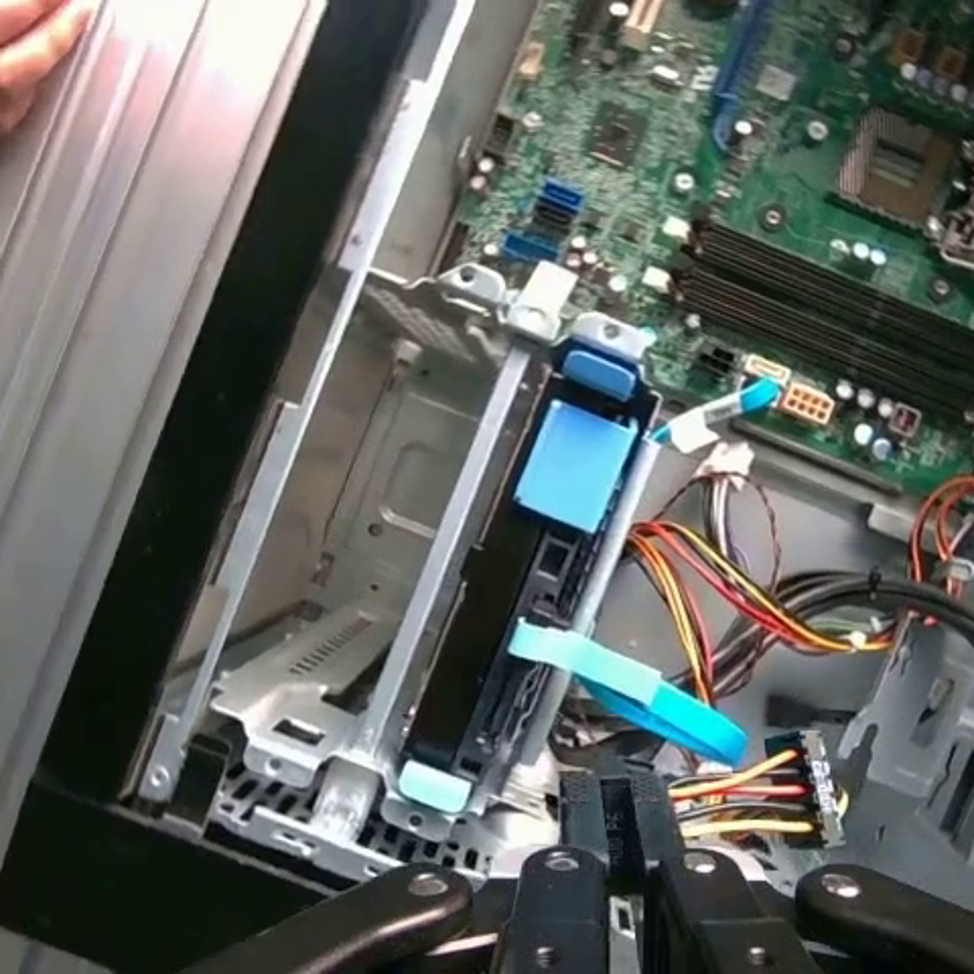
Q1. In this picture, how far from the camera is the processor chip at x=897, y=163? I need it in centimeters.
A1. 32.3

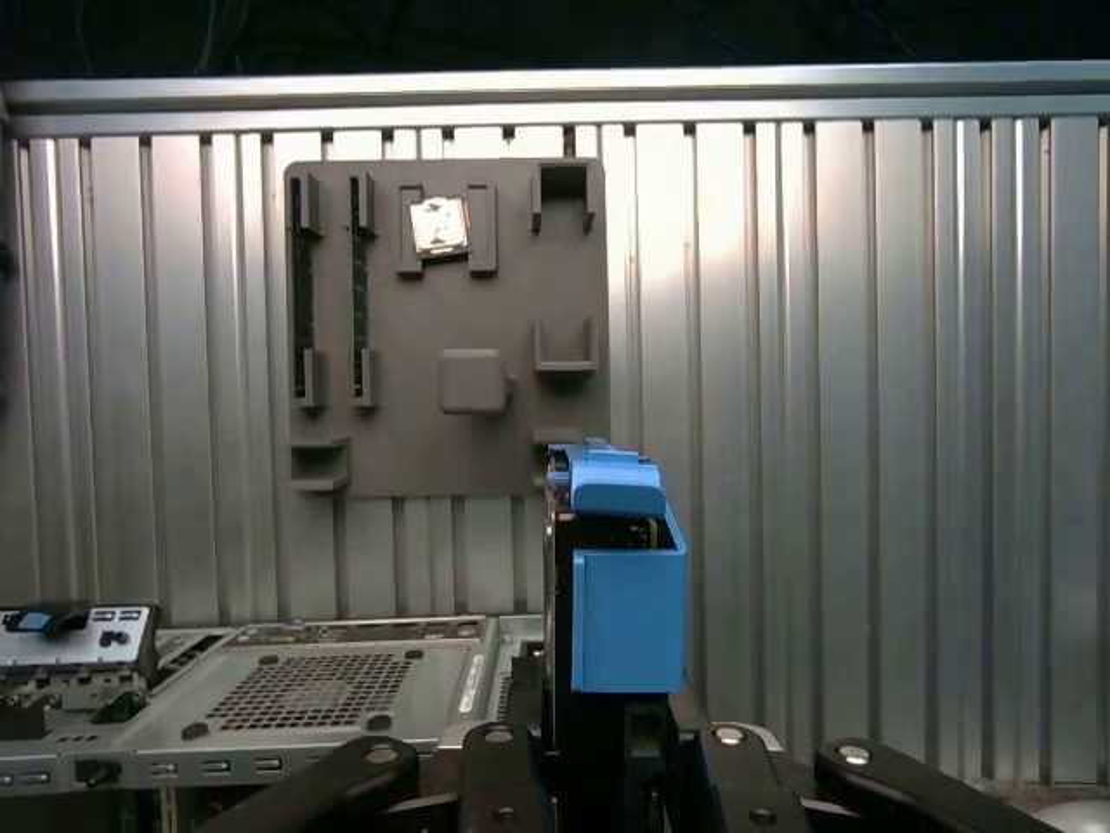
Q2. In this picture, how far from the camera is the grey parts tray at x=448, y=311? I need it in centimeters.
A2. 44.3

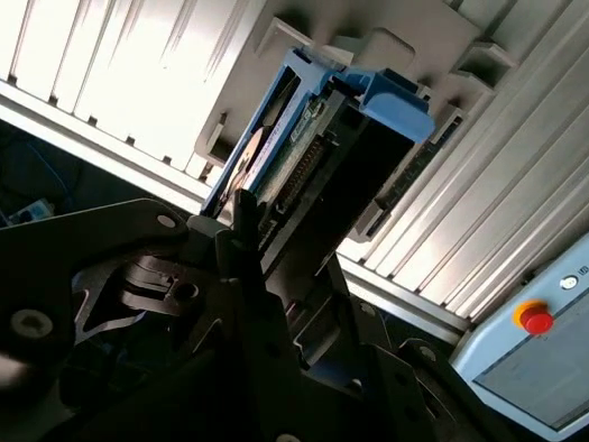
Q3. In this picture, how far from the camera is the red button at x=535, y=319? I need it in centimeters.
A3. 46.6

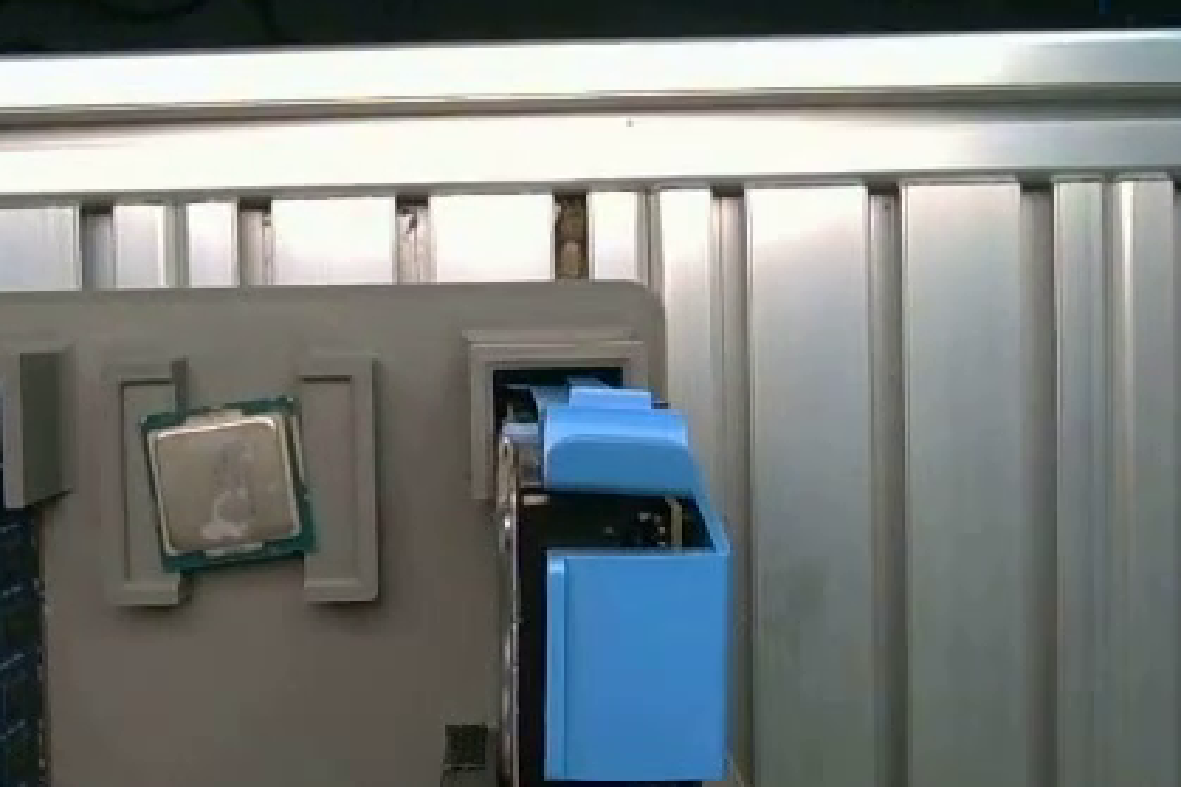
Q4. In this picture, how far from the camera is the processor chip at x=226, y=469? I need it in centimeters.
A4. 26.1

